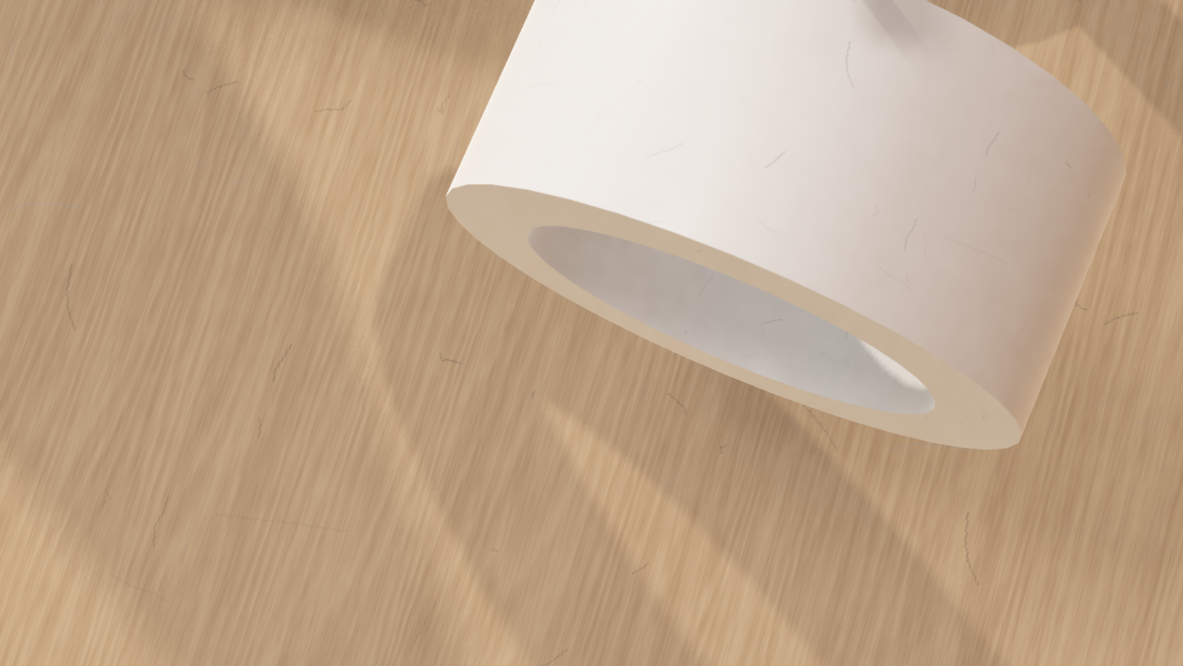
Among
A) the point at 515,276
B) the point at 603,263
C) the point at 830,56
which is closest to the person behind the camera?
the point at 830,56

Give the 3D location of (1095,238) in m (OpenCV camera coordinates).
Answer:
(0.084, -0.016, 0.350)

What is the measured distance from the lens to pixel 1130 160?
0.49 m

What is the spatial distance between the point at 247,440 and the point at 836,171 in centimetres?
23.1

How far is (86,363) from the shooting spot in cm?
51.6

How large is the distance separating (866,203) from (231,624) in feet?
0.78

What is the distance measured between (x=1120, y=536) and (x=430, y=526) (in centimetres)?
15.9

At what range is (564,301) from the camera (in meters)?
0.51

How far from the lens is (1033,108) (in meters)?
0.33

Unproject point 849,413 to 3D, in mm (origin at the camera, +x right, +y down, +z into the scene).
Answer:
(49, 15, 400)

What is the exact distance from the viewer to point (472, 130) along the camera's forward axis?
1.695ft

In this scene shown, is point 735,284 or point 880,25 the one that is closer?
point 880,25

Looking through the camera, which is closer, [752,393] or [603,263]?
[603,263]

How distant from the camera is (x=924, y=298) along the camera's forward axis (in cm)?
31.8

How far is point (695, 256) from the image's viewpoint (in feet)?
1.06

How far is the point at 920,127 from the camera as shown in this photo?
318 mm

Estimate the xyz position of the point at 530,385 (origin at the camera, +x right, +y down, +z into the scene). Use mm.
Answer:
(-15, 13, 501)

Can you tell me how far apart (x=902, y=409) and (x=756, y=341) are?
3.6cm

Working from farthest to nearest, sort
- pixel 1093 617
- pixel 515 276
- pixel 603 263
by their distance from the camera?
1. pixel 515 276
2. pixel 1093 617
3. pixel 603 263

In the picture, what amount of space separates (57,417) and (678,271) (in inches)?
7.36

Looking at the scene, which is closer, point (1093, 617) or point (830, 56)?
point (830, 56)

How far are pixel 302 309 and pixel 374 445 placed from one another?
3.8cm

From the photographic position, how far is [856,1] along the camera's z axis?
0.32 m
